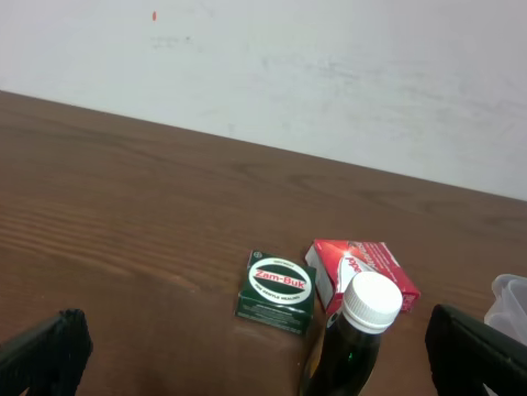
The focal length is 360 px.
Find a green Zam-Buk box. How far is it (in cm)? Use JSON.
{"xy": [277, 292], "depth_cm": 29.7}
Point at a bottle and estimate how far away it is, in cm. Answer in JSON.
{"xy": [338, 367], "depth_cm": 20.6}
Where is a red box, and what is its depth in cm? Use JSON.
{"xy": [338, 257], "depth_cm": 33.5}
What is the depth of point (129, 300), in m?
0.295
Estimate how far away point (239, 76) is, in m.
0.551
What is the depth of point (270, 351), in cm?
27.9
